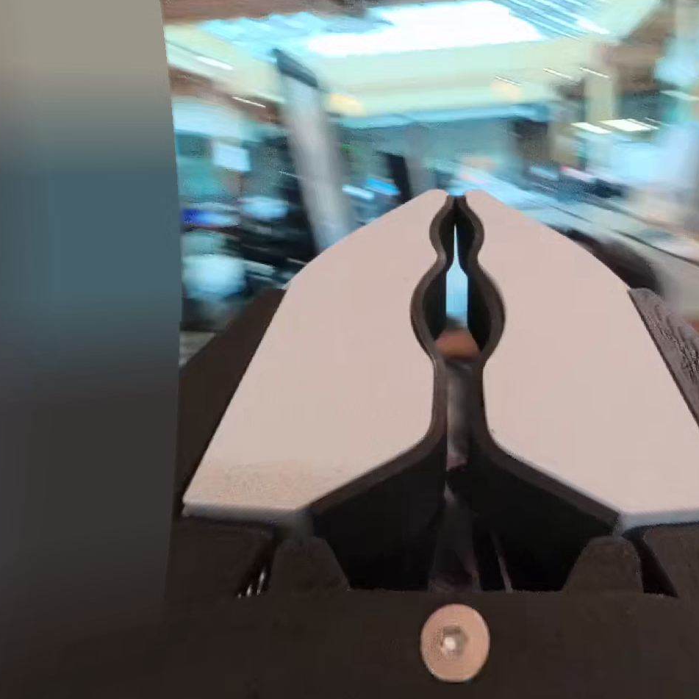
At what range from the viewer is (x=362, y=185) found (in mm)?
3593

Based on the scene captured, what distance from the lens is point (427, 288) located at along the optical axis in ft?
0.309

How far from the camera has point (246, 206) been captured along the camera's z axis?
4.620 m

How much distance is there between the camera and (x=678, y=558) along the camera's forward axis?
5.9cm

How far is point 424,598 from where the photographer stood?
57 millimetres

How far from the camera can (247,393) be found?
0.270 feet

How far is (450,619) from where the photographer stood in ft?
0.185
